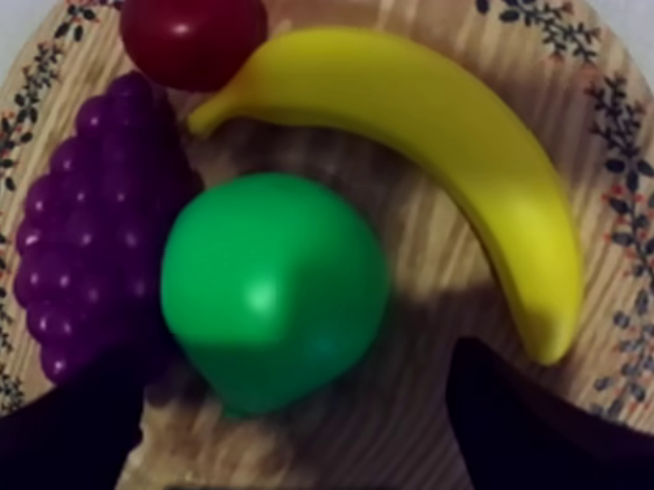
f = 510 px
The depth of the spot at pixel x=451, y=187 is 14.6 centimetres.
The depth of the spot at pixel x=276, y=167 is 17.8 centimetres.
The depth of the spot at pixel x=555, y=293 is 14.0 centimetres.
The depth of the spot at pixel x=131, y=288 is 14.4 centimetres.
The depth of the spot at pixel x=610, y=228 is 15.2 centimetres.
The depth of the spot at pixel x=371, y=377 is 17.4 centimetres.
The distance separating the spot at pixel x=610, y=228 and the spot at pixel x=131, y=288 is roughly 15.6 centimetres.
